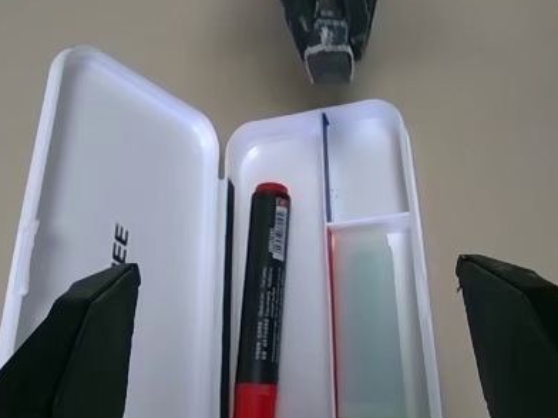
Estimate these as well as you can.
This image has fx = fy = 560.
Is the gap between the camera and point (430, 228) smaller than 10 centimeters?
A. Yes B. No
B
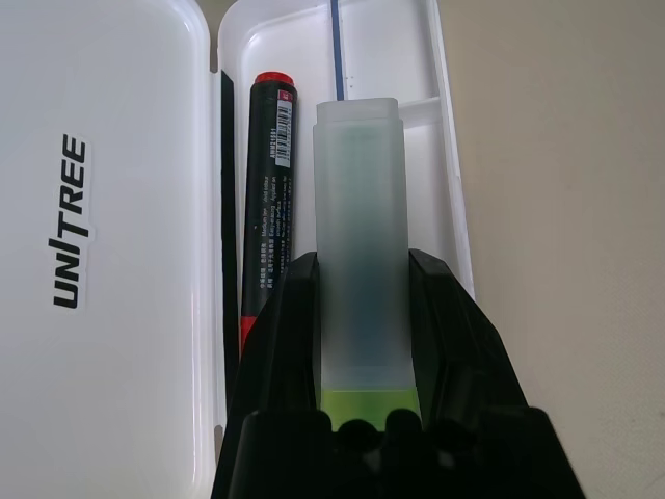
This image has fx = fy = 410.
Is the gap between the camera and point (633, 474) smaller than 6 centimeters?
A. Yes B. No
B
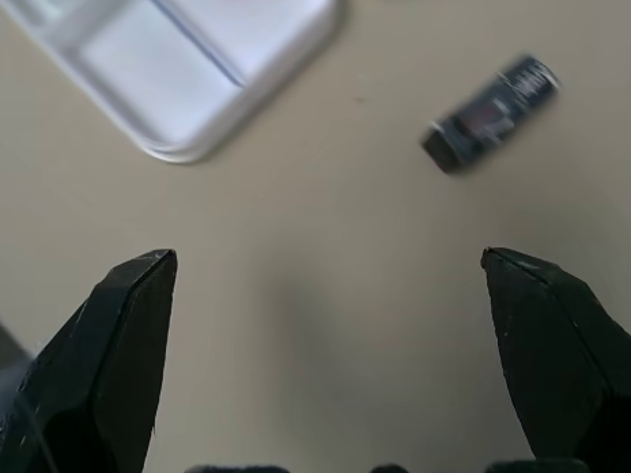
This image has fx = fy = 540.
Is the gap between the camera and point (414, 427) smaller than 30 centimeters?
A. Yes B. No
A
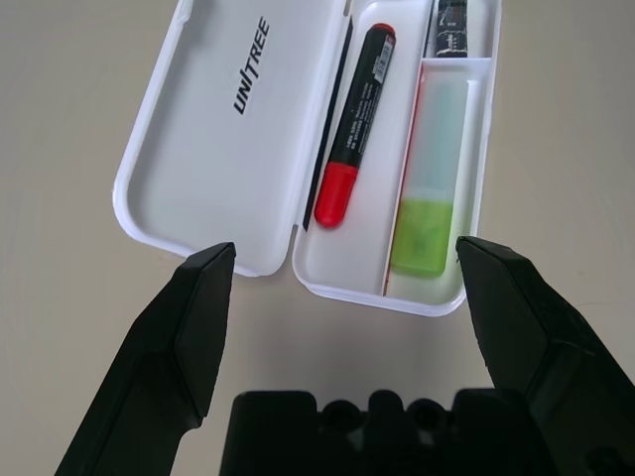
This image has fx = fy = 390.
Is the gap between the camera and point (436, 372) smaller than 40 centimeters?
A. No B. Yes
B
